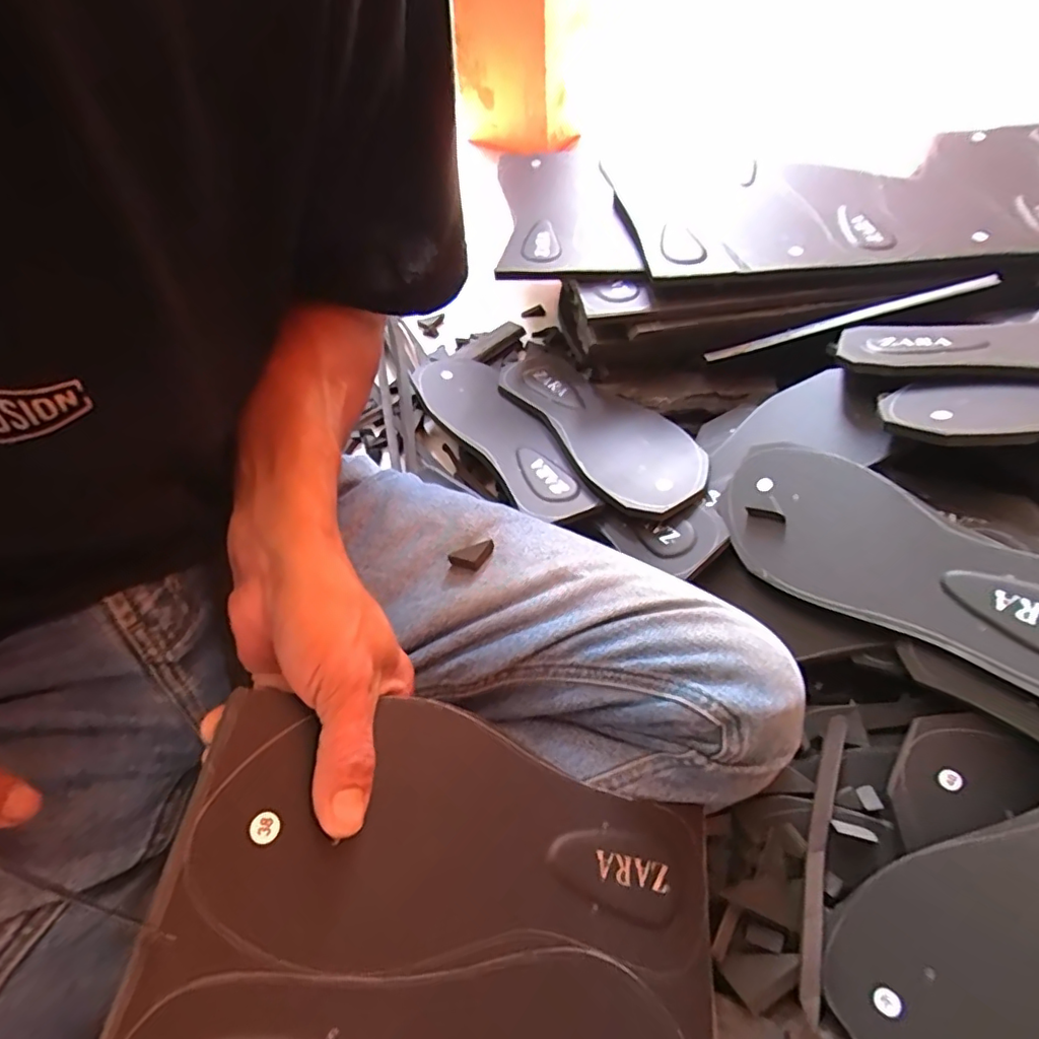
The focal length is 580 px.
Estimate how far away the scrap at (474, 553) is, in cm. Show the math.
Edge pixels: (448, 561), (494, 544)
Actual size: about 3.0 cm
Apparent size = sqrt((494 - 448)^2 + (561 - 544)^2) = 49 px
Depth = focal length * actual size / apparent size = 580 * 3.0 / 49 = 35.5 cm
